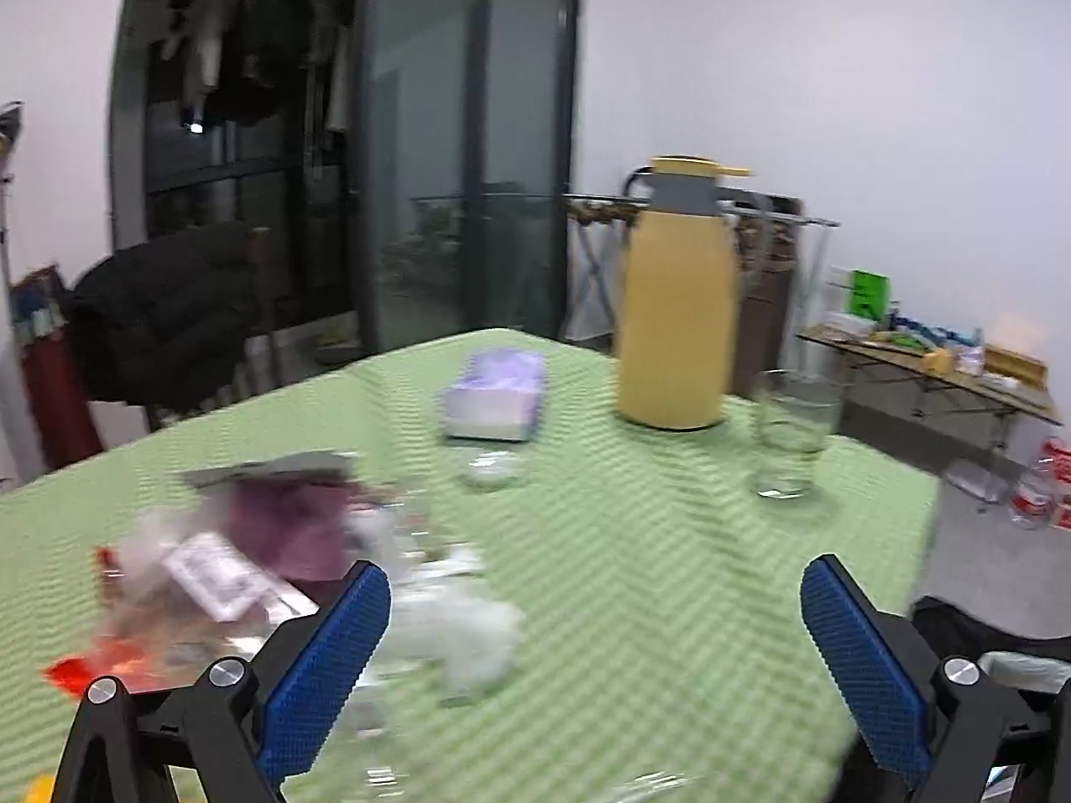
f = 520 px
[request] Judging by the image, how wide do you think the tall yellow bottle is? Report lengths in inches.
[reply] 5.1 in
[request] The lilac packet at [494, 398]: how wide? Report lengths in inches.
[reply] 4.1 in
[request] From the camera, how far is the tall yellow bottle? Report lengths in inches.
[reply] 20.8 in
